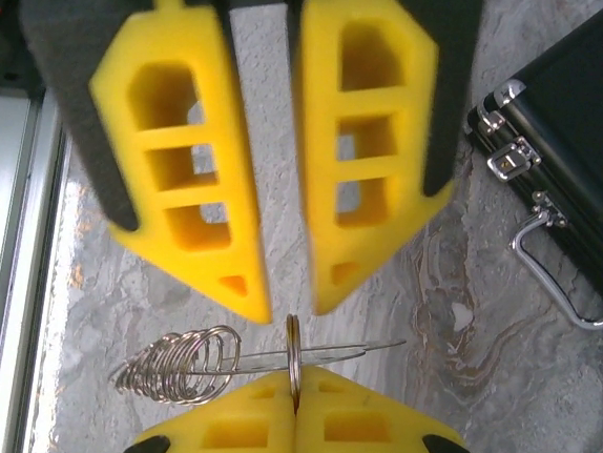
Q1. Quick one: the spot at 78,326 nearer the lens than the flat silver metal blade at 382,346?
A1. yes

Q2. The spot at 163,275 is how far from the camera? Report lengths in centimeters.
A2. approx. 27.2 centimeters

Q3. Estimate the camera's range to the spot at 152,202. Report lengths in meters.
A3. approx. 0.070 meters

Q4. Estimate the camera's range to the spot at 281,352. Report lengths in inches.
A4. approx. 10.8 inches

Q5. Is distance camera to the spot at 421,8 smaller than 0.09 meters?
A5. yes

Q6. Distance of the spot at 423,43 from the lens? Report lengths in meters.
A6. approx. 0.063 meters

